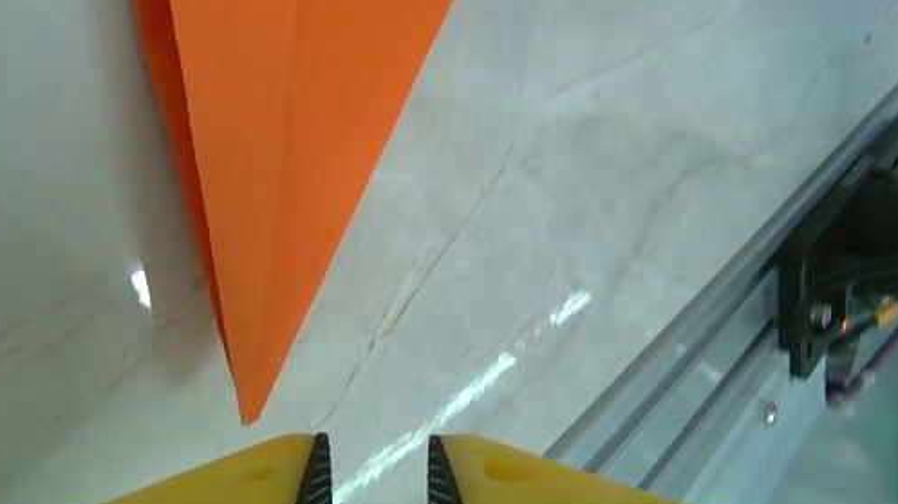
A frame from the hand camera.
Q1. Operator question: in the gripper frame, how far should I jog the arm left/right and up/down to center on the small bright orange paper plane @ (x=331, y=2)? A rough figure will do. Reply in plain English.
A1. To line the gripper up with the small bright orange paper plane @ (x=331, y=2) in its own frame, it should move 0.01 meters left and 0.05 meters up.

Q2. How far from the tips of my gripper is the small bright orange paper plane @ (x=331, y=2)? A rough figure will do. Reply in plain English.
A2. The distance separating the small bright orange paper plane @ (x=331, y=2) from the fingertips is 0.08 meters.

